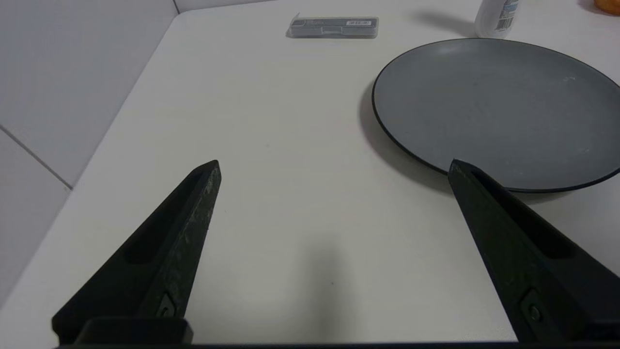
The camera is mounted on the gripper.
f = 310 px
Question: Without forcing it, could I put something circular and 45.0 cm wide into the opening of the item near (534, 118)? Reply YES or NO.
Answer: NO

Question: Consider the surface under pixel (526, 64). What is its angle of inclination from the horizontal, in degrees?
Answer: 25 degrees

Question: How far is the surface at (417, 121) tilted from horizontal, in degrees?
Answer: 9 degrees

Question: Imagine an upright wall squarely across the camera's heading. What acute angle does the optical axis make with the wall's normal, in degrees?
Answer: 51 degrees

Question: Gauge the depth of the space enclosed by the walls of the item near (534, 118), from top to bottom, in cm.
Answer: 1.7 cm

